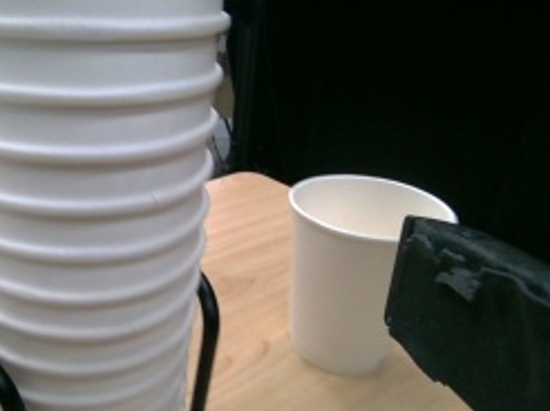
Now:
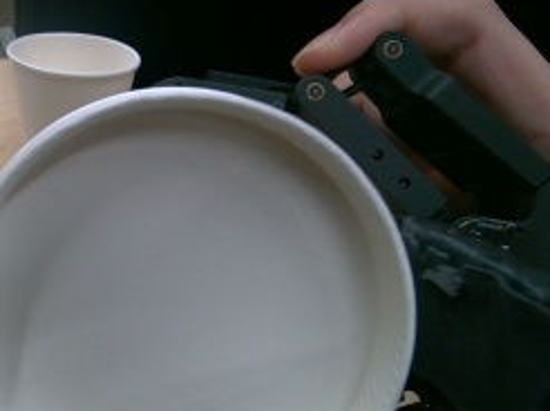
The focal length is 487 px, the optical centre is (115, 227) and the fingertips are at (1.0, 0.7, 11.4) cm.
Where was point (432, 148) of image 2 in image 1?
out of view
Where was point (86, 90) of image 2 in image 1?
[383, 256]
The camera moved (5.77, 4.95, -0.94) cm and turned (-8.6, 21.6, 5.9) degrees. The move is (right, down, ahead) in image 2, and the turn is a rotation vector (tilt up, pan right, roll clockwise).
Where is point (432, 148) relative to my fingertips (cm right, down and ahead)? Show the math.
Same point in image 1: out of view, so can't triangulate
Depth ≈ 13.3 cm
Right of the camera = (x - centre x) × depth / focal length = (432 - 115) × 13.3 / 487 = 8.7 cm
Down from the camera = (y - centre y) × depth / focal length = (148 - 227) × 13.3 / 487 = -2.2 cm
Offset = (right, down, depth) - fingertips = (8.7, -2.2, 13.3) - (1.0, 0.7, 11.4) = (7.7, -2.9, 1.9) cm
Between the fingers? no
